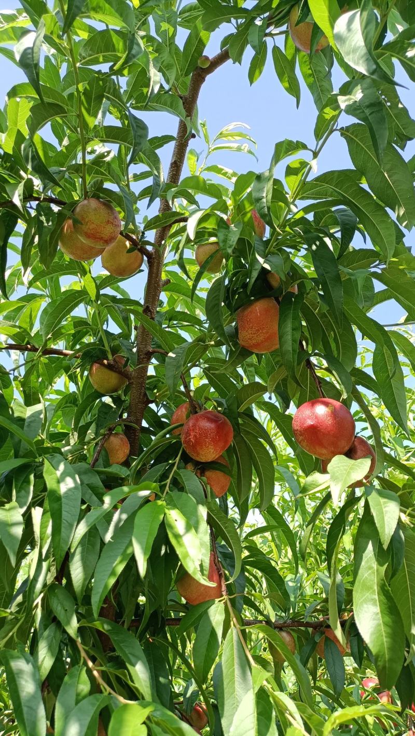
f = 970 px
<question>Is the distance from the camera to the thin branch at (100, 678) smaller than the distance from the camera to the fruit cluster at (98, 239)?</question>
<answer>yes</answer>
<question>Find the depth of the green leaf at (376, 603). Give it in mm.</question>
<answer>862</answer>
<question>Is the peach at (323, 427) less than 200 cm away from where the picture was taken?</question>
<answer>yes</answer>
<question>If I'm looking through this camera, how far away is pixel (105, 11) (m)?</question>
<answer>1.082</answer>
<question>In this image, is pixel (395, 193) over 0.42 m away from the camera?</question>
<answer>yes</answer>
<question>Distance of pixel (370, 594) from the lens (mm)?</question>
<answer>869</answer>
